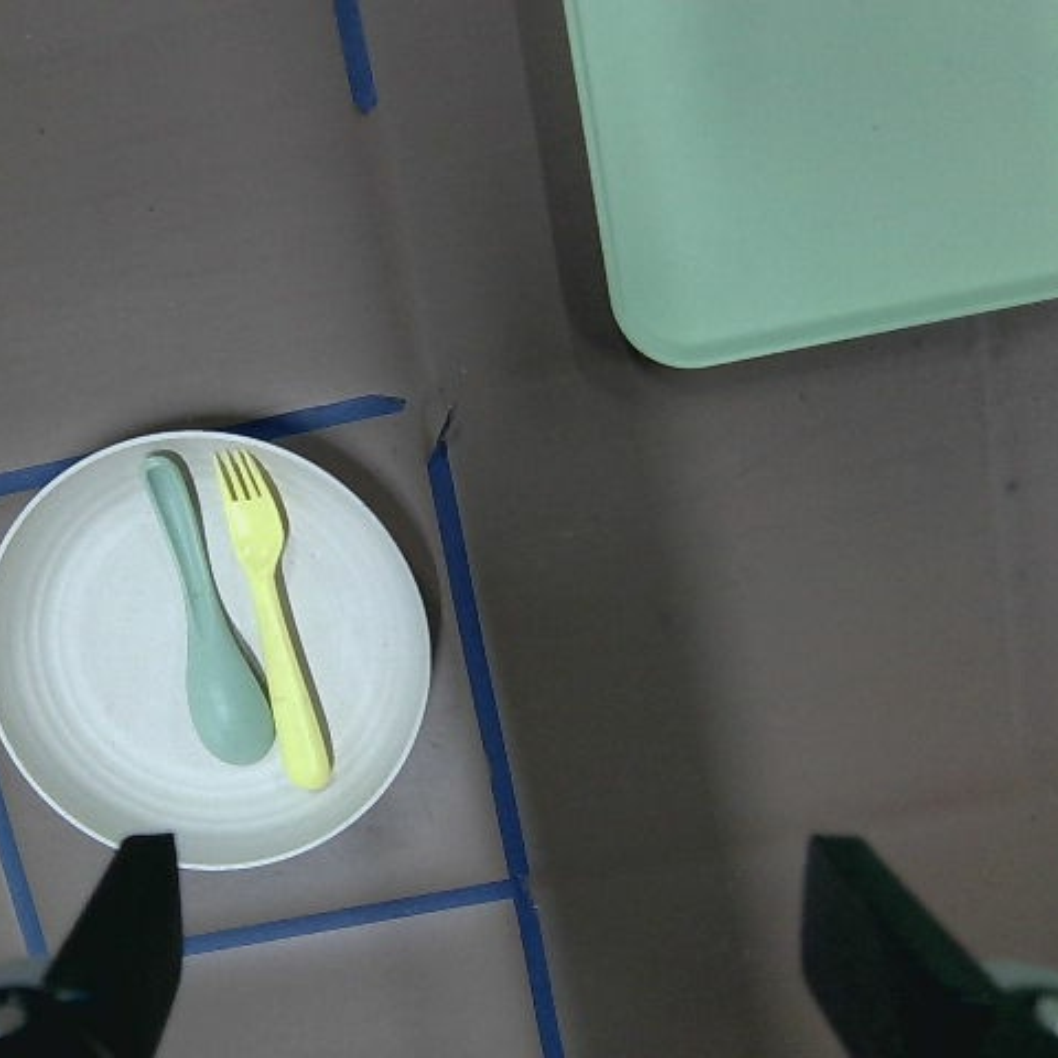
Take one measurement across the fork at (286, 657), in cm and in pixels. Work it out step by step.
Physical size ≈ 15.8 cm
Opposite edges: (239, 450), (316, 788)
Apparent size = √((316 - 239)² + (788 - 450)²) = 347 px
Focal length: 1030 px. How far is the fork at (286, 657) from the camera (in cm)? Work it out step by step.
Distance = focal length × physical size / apparent size = 1030 × 15.8 / 347 = 46.9 cm
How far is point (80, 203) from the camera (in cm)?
44.0
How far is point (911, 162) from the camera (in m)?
0.427
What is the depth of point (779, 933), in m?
0.498
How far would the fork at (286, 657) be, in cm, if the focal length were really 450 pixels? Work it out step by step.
Distance = focal length × physical size / apparent size = 450 × 15.8 / 347 = 20.5 cm
